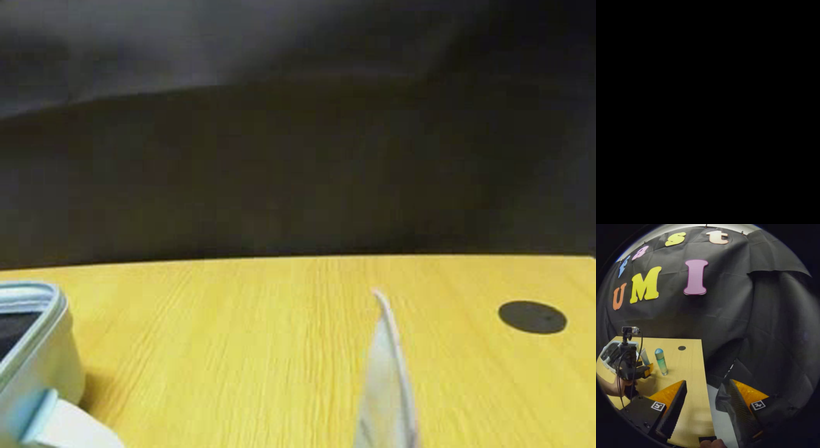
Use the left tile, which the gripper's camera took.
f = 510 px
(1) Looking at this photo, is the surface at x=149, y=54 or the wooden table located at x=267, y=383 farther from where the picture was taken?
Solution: the surface at x=149, y=54
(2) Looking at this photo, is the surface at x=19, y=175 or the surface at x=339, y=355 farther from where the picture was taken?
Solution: the surface at x=19, y=175
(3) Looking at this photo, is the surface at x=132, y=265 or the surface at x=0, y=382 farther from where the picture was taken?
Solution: the surface at x=132, y=265
